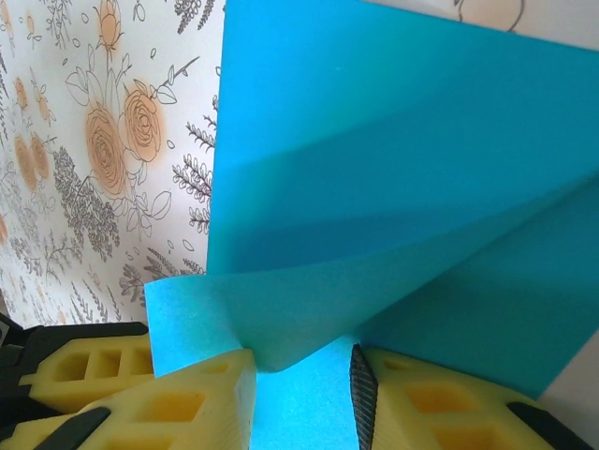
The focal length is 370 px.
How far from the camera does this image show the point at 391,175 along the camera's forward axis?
0.075 m

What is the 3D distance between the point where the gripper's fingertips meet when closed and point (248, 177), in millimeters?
53

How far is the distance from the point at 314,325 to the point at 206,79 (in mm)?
76

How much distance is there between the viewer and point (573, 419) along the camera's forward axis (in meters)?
0.064

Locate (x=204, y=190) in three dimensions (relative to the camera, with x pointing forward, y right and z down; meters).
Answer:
(0.120, -0.032, -0.011)

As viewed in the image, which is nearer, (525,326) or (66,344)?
(525,326)

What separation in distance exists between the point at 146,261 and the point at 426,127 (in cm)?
13.9

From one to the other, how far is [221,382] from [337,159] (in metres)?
0.053

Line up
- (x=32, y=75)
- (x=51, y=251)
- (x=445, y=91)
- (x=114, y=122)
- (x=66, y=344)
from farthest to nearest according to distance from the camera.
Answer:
(x=51, y=251) > (x=32, y=75) > (x=114, y=122) > (x=66, y=344) > (x=445, y=91)

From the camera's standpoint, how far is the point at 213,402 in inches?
2.54

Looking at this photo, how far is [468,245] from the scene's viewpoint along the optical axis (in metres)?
0.068

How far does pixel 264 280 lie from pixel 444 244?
3.7 centimetres

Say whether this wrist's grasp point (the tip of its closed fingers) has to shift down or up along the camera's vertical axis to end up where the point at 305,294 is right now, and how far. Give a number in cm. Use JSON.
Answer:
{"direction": "up", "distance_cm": 2.1}

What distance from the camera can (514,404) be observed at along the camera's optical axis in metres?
0.062

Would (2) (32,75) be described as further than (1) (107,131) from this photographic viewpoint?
Yes

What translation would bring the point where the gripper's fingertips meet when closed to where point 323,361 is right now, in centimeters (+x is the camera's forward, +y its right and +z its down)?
(0.9, 0.5, 0.2)

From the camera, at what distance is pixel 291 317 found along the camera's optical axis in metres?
0.082

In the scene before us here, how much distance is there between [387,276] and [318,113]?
0.128ft

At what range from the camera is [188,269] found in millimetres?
141

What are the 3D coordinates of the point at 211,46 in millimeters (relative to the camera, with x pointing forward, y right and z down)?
(101, -25, -49)

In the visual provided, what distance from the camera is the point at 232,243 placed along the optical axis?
0.383 feet

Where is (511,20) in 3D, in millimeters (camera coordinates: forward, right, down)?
(55, 32, -31)

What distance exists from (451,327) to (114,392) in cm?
10.6

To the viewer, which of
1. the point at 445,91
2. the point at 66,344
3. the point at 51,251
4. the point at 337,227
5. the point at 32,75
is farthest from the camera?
the point at 51,251

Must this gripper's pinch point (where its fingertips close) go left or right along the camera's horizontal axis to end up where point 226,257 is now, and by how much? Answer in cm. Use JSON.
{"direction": "left", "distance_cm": 2.6}

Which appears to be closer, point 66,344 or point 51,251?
point 66,344

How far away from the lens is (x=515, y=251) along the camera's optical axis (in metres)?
0.063
